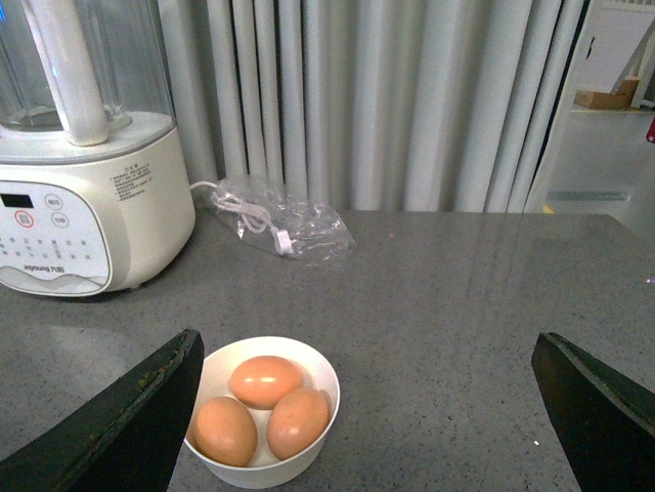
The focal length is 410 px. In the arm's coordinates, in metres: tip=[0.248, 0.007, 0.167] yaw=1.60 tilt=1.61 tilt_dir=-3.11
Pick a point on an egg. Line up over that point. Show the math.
Egg: pixel (223, 425)
Going straight down, the gripper lands: below the image
Gap right in the image ≈ -0.087 m
Gap up in the image ≈ 0.116 m
Image right, in the arm's axes = (cos(yaw), sin(yaw)) = (cos(1.60), sin(1.60)) = (-0.029, 1.000)
Image up, in the arm's axes = (-sin(yaw), cos(yaw)) = (-1.000, -0.029)
Move = gap right × image right + gap up × image up = -0.087 × (-0.029, 1.000) + 0.116 × (-1.000, -0.029) = (-0.113, -0.090) m
New position = tip + move = (0.248, 0.007) + (-0.113, -0.090) = (0.135, -0.083) m
Length of the move = √((-0.113)² + (-0.090)²) = 0.144 m
Lined up before moving (within 0.02 m)? 0.144 ≥ 0.02, so no
